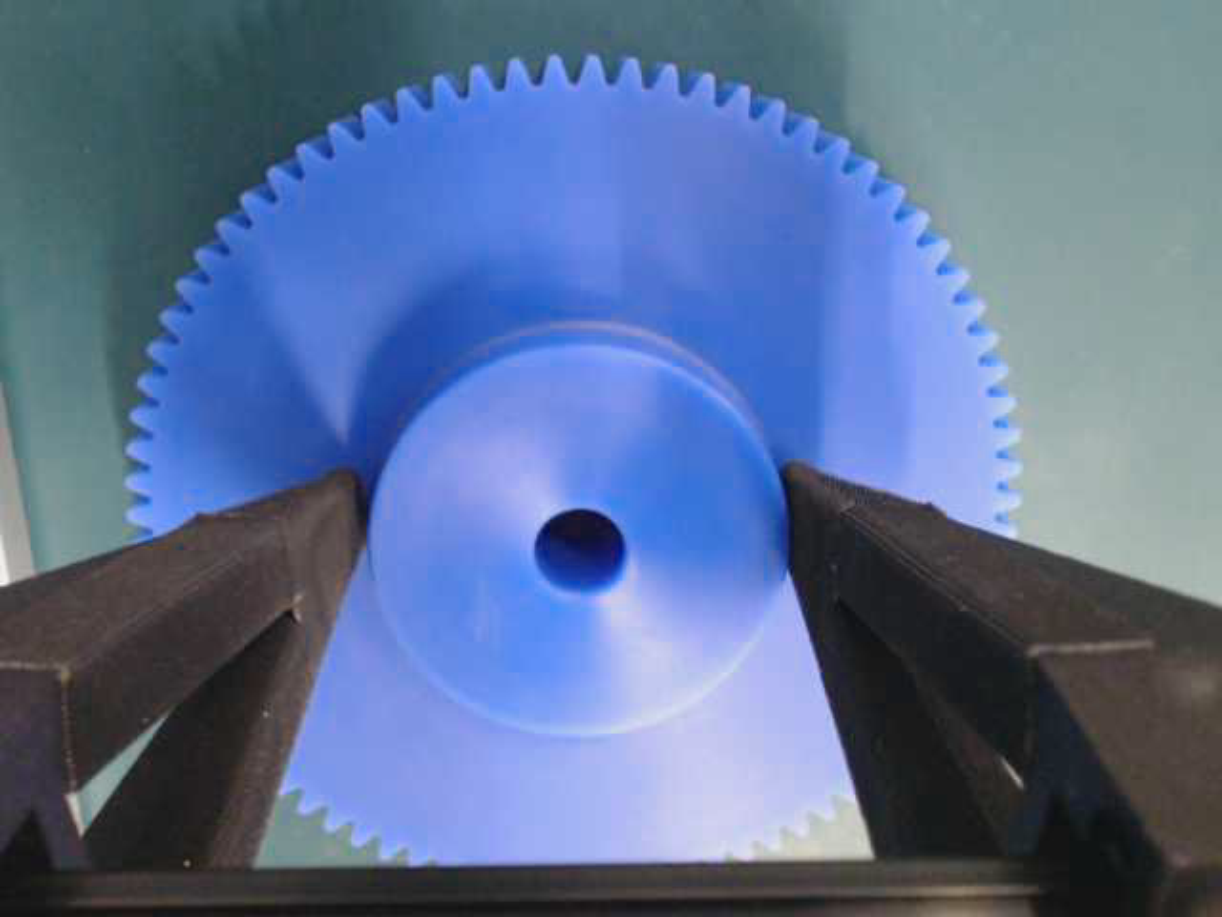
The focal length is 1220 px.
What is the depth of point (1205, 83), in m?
0.171
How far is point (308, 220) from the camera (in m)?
0.164
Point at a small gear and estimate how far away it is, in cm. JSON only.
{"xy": [575, 381], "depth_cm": 16.2}
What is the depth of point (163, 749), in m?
0.133
